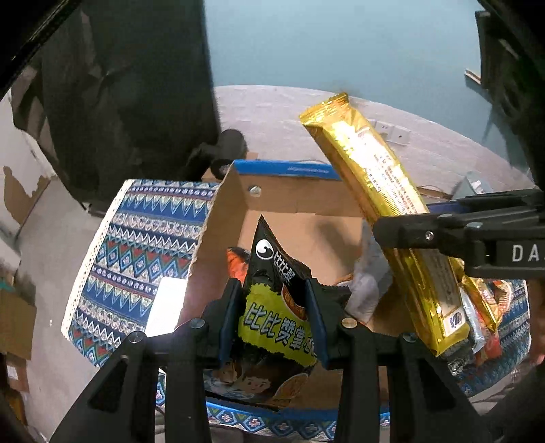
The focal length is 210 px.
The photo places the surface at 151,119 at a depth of 42.4 cm.
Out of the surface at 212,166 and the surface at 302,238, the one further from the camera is the surface at 212,166.
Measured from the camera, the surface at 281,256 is 11.0 cm away.
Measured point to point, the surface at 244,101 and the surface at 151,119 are 43.7 cm apart.
